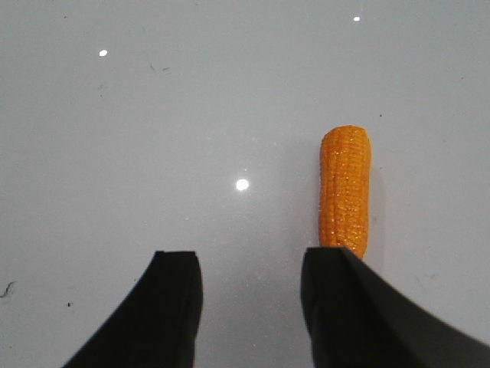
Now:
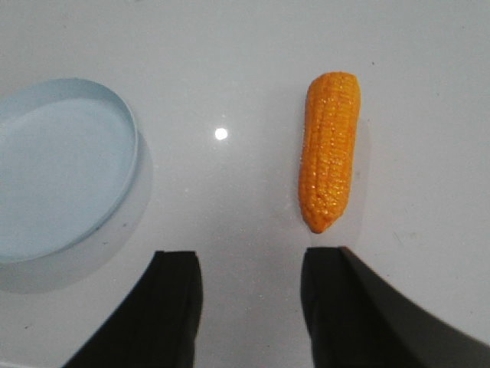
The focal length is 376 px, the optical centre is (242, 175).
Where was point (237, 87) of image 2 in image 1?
[256, 142]
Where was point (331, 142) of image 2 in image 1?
[346, 190]
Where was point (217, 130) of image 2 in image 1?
[238, 182]
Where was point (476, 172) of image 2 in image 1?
[488, 214]
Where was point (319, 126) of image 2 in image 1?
[334, 175]
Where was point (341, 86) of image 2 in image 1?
[352, 138]
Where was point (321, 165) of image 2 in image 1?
[338, 211]
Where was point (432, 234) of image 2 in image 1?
[451, 275]
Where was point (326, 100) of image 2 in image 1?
[338, 152]
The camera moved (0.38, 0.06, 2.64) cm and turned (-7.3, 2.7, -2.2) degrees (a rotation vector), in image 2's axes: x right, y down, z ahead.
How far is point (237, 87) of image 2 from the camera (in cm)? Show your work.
In image 1: (256, 142)
Lens distortion: small
With the camera's turn undone = (256, 142) rotated by (7.3, -2.7, 2.2) degrees = (241, 93)
Shift in y = 93 - 87 = 6 px, too small to triangulate
Estimated depth ≈ 36.7 cm
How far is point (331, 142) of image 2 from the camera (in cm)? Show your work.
In image 1: (346, 190)
Lens distortion: small
With the camera's turn undone = (346, 190) rotated by (7.3, -2.7, 2.2) degrees = (328, 146)
Shift in y = 146 - 142 = 4 px, too small to triangulate
Estimated depth ≈ 28.1 cm
